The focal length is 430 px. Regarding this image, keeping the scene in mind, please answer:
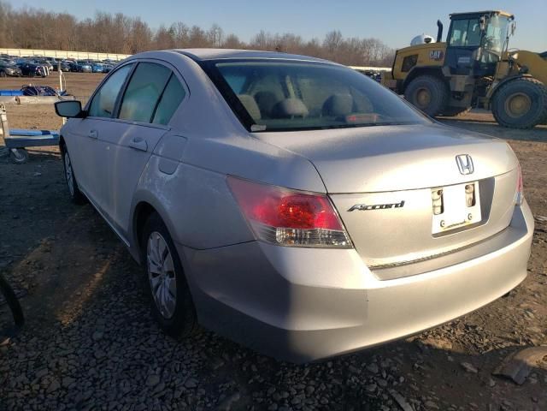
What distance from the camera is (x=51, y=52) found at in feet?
255

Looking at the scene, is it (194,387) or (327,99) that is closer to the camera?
(194,387)

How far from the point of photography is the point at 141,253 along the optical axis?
9.06 feet

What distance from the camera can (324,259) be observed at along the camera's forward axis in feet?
5.47

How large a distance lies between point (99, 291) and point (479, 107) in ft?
46.7

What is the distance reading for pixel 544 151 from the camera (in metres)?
9.44

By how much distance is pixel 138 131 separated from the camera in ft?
9.20

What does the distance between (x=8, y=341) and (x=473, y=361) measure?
8.54ft

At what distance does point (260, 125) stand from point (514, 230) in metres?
1.44

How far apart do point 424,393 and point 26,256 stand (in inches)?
124

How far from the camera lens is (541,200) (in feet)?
17.6

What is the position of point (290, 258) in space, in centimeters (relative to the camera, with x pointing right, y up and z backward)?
(6, -20, -166)

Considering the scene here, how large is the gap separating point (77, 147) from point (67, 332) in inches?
85.5

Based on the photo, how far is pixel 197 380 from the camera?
218cm

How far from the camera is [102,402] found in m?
2.04

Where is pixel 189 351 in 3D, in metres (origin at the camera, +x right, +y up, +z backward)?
(-0.47, -0.81, -2.40)

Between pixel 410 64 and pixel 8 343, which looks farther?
pixel 410 64

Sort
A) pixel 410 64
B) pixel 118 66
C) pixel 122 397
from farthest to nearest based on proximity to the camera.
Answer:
pixel 410 64 > pixel 118 66 > pixel 122 397

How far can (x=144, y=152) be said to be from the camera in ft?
8.50

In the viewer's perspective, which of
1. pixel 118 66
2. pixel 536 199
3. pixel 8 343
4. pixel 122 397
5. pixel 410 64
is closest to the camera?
pixel 122 397

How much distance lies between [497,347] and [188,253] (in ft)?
6.06

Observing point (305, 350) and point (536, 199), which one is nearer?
point (305, 350)

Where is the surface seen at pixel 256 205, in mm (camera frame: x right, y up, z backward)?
(-67, -2, -1742)
